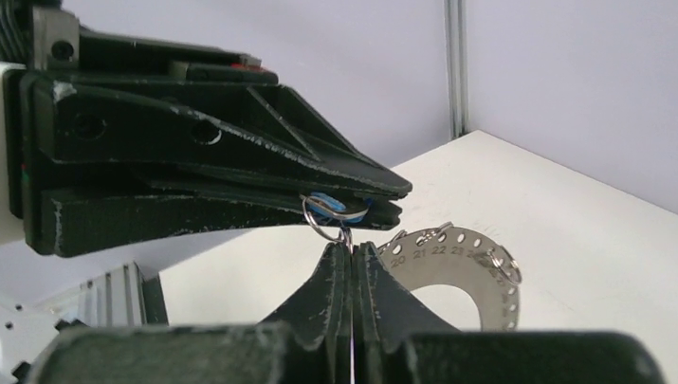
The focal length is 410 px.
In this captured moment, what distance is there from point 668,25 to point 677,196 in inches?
9.42

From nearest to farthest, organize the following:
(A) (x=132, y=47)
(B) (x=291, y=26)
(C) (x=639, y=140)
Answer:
(A) (x=132, y=47) → (C) (x=639, y=140) → (B) (x=291, y=26)

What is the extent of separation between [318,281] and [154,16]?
24.60 inches

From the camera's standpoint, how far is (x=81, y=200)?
0.415ft

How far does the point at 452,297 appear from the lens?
533mm

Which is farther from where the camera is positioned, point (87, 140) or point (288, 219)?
point (288, 219)

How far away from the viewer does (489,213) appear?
2.161ft

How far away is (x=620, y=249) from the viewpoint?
1.769 feet

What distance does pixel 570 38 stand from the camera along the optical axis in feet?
2.044

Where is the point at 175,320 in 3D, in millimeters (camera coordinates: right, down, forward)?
(-236, 187, 597)

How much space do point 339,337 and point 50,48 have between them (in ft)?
0.400

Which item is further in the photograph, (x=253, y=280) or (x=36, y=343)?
(x=253, y=280)

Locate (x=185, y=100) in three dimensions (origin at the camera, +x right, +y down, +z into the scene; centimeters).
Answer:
(-5.5, -3.3, 15.0)

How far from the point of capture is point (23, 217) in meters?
0.136

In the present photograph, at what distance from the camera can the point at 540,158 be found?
76.1 cm

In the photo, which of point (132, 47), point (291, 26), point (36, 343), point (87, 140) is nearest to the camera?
point (87, 140)

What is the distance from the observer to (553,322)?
0.470 metres

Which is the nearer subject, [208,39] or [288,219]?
[288,219]

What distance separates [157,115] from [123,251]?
68.6 cm

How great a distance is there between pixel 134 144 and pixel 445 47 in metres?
0.816

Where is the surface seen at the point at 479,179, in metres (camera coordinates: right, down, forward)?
(0.259, -0.022, 0.742)

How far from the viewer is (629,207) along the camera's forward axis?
60.5cm

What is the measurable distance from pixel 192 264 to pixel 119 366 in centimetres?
71.7
